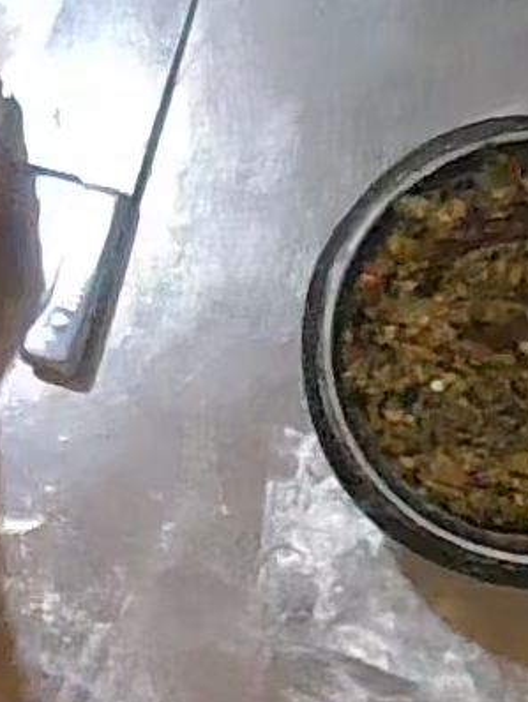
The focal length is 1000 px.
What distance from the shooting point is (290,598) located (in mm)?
495

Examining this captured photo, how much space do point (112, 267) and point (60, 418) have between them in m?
0.083

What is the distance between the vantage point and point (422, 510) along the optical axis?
1.385 ft

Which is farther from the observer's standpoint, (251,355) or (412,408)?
(251,355)

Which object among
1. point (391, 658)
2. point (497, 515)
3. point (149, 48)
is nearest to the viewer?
point (497, 515)

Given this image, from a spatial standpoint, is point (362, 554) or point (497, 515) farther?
point (362, 554)

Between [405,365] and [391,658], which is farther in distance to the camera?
[391,658]

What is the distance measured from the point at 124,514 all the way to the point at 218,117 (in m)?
0.214

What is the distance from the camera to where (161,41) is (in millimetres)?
539

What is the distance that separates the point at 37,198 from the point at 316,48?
167 millimetres

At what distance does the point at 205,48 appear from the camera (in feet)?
1.768

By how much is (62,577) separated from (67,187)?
0.671 ft

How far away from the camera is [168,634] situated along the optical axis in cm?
48.8

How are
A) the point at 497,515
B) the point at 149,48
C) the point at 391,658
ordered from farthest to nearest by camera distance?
the point at 149,48
the point at 391,658
the point at 497,515

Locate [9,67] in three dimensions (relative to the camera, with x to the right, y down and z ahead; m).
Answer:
(-0.138, -0.152, 0.540)

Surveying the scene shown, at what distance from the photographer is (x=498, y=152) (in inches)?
17.35

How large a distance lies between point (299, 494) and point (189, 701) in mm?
116

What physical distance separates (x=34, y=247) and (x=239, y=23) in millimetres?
161

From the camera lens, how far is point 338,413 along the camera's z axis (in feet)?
1.388

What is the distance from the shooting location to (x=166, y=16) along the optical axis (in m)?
0.540

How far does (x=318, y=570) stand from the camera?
0.497 m

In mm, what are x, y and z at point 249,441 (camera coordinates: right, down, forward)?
(-7, 47, 508)

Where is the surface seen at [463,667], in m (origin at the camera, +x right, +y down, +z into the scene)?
(0.097, 0.155, 0.489)
